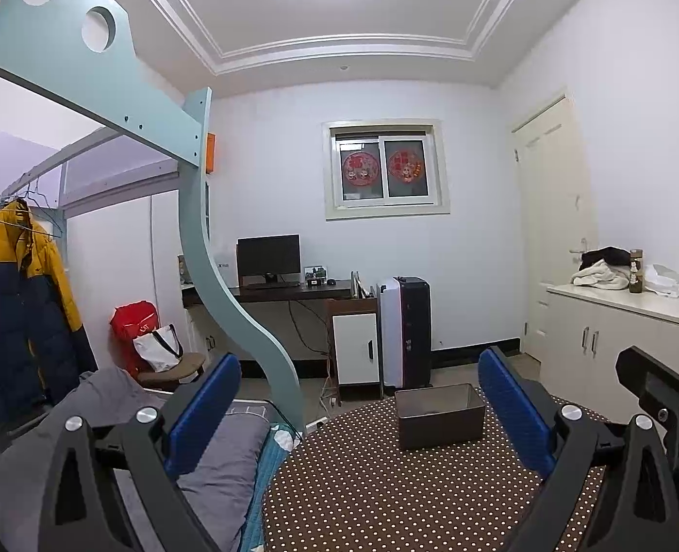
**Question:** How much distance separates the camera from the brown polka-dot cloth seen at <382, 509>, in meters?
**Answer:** 0.292 m or so.

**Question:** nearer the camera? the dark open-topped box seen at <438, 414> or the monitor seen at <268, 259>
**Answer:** The dark open-topped box is closer to the camera.

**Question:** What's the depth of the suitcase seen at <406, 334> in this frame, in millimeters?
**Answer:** That's 1894 mm.

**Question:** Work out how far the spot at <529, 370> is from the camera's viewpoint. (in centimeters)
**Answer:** That's 196.3 cm.

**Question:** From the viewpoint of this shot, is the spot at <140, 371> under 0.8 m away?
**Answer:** no

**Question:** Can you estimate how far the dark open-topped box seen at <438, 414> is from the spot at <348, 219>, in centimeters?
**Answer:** Approximately 210.0 cm.

